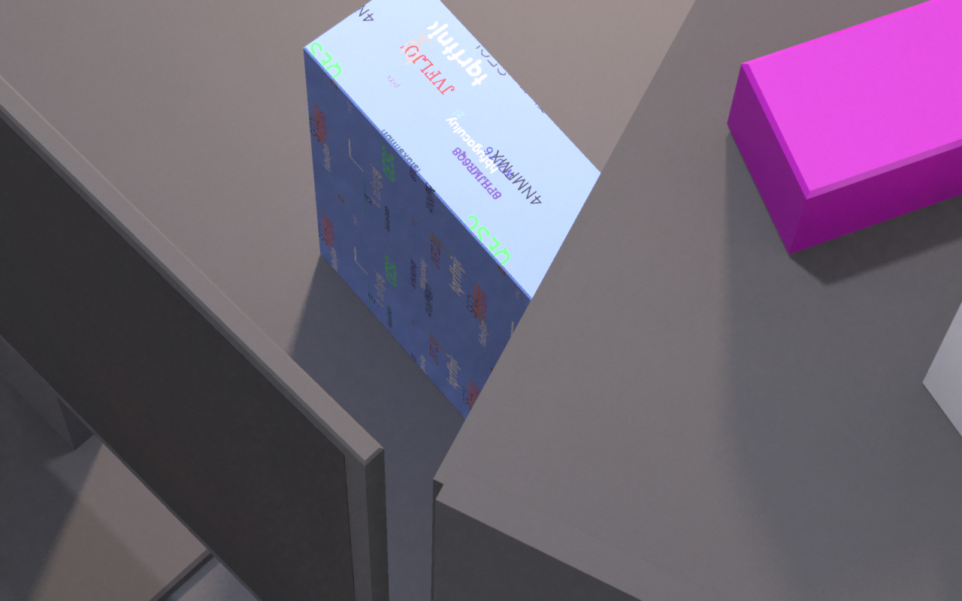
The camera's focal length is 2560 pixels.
Would the point at (x=848, y=567) be more than 1.6 meters from the camera in this shot? Yes or no?
No
From this vantage point, how far off is the box located at (x=436, y=185)? A rough figure will do.
1.06 meters
Which is the closer of the two, the point at (x=34, y=468) or the point at (x=224, y=340)?
The point at (x=224, y=340)
How far back from the lens is the point at (x=126, y=557)? A rough figure will do.
1.21 meters
Work out how far the point at (x=211, y=572) is from the camera's viewpoint. A rough figure will do.
1.21 meters
Find the distance between the point at (x=399, y=268) and the camera. A rough figure will do.
1.18 meters
distance camera the point at (x=394, y=212)
A rough figure will do.
1.13 meters
Judging from the image, how far is the point at (x=224, y=340) from the point at (x=34, y=468)? A rough figure will do.
0.46 meters
